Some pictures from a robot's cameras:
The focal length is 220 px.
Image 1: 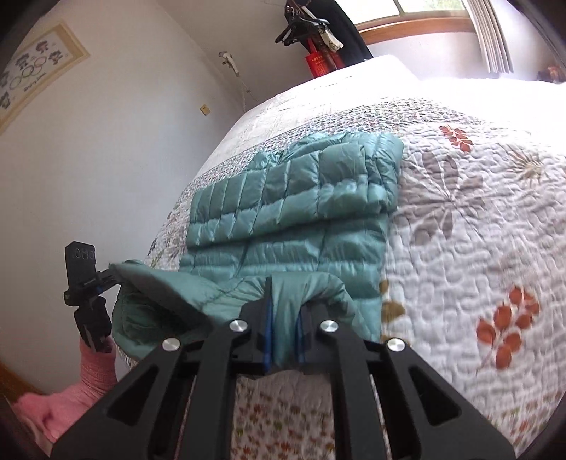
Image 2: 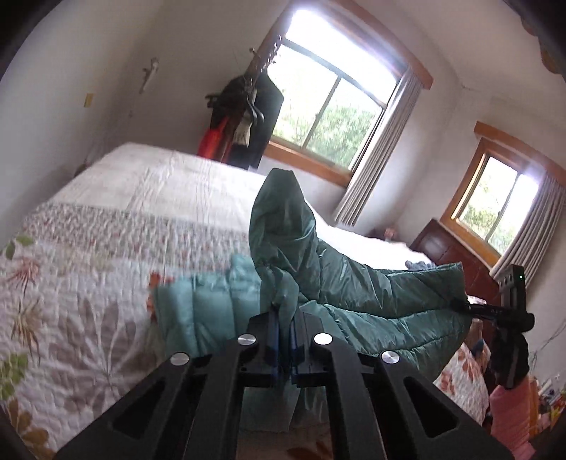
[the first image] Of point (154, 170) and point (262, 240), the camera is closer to point (262, 240).
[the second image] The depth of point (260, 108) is 137.5cm.
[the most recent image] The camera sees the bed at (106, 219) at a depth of 36.6cm.
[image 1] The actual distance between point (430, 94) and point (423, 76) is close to 16.7cm.
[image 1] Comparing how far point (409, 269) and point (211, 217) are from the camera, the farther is point (211, 217).
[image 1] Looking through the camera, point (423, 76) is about 44.1cm away.
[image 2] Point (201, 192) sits 67.7cm from the camera.
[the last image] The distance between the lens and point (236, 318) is 25.9cm.
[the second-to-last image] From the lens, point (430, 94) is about 37.4cm away.
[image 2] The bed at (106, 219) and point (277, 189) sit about 45.1cm from each other.
